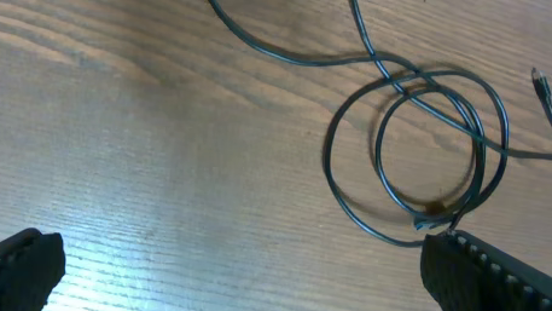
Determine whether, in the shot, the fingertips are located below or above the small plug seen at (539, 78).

In the shot, the fingertips are below the small plug seen at (539, 78).

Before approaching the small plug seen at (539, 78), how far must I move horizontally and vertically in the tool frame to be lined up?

To line the gripper up with the small plug seen at (539, 78) in its own frame, it should move 287 millimetres right and 63 millimetres down.

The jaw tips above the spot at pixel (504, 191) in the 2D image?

No.

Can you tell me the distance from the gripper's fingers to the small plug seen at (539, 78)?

The small plug seen at (539, 78) is 410 millimetres away.

